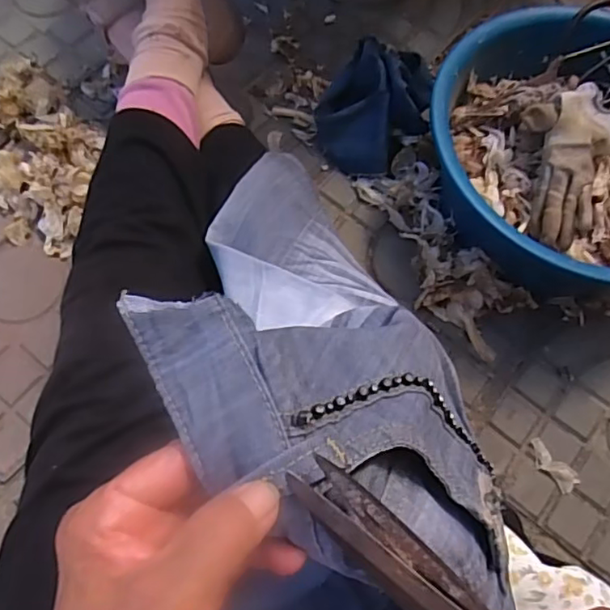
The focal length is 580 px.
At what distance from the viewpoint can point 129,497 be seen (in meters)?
0.207

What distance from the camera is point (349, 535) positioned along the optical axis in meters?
0.206

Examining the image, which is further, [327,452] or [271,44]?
[271,44]

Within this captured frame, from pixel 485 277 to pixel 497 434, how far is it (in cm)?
16.5

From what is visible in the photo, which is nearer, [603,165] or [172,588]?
[172,588]

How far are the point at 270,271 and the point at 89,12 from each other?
1.248 feet

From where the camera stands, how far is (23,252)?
0.649 m

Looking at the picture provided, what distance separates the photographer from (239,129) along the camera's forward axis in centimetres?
59.4

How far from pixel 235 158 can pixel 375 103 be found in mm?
189

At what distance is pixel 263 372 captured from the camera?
21.7cm

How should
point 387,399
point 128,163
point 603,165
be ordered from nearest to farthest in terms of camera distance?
1. point 387,399
2. point 128,163
3. point 603,165

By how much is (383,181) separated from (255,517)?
55.1cm

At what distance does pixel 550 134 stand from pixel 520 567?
432 mm

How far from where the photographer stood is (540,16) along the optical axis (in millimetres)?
634

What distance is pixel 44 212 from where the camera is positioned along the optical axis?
0.644 meters

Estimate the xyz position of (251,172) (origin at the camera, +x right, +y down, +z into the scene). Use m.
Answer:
(-0.049, -0.119, 0.523)

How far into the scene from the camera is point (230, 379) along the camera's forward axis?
0.711ft

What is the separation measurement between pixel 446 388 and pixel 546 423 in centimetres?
35.3

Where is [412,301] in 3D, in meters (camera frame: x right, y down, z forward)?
(0.120, -0.004, 0.649)

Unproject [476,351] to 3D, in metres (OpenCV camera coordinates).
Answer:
(0.187, 0.051, 0.630)

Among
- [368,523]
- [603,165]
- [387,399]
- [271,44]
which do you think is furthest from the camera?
[271,44]

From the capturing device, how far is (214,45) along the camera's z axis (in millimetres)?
621
